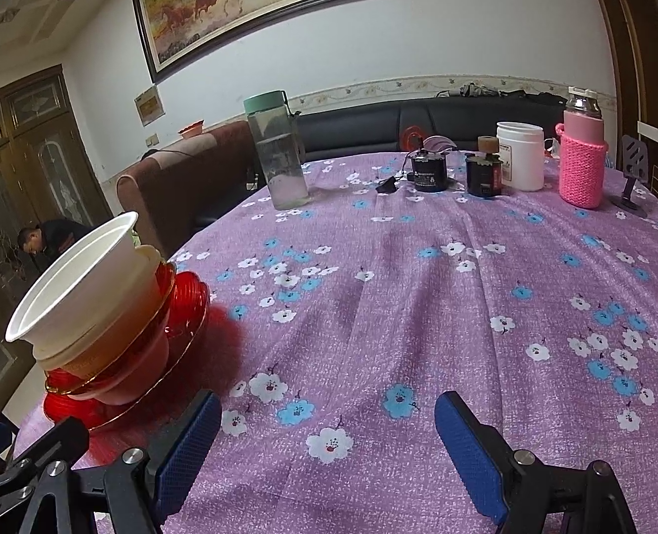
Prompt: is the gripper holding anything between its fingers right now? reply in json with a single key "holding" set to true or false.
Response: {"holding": false}

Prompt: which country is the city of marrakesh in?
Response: morocco

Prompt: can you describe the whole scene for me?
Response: a robot's two dark gripper fingers with blue pads reach over a table covered in a purple flowered cloth. a stack of bowls sits on the left, and bottles, jars and other small items stand towards the back. behind the table there's a dark sofa, a brown armrest and a framed picture on a pale wall.

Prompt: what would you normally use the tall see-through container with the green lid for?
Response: it's normally used for holding water or other drinks.

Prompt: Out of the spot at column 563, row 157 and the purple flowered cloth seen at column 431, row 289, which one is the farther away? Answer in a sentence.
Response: I think the spot at column 563, row 157.

